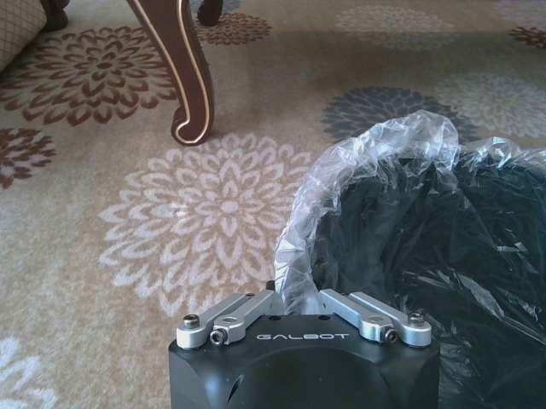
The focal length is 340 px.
measured depth of the point at x=402, y=77 ... 0.994 metres
range the point at x=402, y=77 to the point at x=341, y=66 ... 0.183 metres
farther from lens, the point at x=478, y=13 or the point at x=24, y=196 ... the point at x=478, y=13
far object the point at x=455, y=14 vs the point at x=341, y=66 ... the point at x=455, y=14
3D dist the point at x=478, y=13 to the point at x=24, y=196 ... 1.723 metres
lens-to-point at x=208, y=29 distance ... 1.184 metres
the point at x=455, y=14 → the point at x=208, y=29 length ... 1.010 metres
